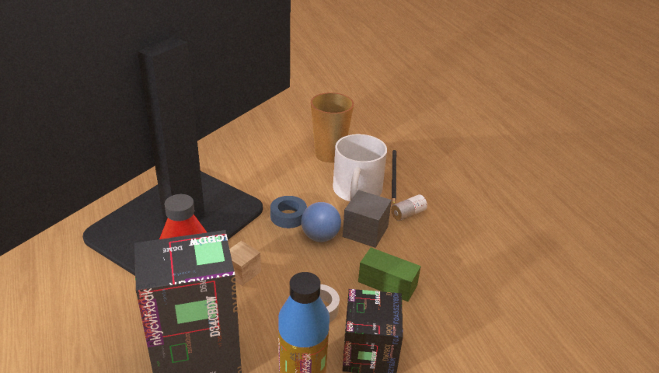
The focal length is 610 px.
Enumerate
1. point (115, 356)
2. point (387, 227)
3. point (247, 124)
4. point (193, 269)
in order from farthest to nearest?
point (247, 124), point (387, 227), point (115, 356), point (193, 269)

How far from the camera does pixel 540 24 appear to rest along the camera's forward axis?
5.249 ft

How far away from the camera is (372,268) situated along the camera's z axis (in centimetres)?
78.1

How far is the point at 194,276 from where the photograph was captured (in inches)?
22.85

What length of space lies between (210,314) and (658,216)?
28.63 inches

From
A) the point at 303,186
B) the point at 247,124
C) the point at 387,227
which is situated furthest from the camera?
the point at 247,124

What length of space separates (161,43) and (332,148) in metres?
0.371

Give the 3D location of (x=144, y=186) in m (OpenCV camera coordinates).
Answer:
(-0.291, 0.001, 0.955)

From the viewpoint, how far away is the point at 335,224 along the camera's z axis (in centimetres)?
84.0

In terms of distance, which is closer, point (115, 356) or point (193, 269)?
point (193, 269)

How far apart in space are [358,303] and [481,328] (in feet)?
0.577

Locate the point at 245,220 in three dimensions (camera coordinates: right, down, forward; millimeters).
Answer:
(-123, 49, 884)

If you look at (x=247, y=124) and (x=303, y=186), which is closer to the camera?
(x=303, y=186)

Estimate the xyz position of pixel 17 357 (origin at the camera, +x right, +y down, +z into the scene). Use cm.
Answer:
(-35.4, 19.4, 68.8)

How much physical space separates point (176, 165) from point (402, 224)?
34.1 cm

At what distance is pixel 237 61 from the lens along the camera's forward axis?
0.859 metres

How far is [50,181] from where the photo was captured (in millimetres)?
669

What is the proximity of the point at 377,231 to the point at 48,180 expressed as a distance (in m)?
0.422

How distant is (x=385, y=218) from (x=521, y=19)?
99.8 cm

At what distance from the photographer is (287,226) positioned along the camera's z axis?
0.887m

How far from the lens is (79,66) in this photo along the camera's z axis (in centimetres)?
64.5

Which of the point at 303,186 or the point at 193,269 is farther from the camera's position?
the point at 303,186

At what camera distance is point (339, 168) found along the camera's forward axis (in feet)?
3.041
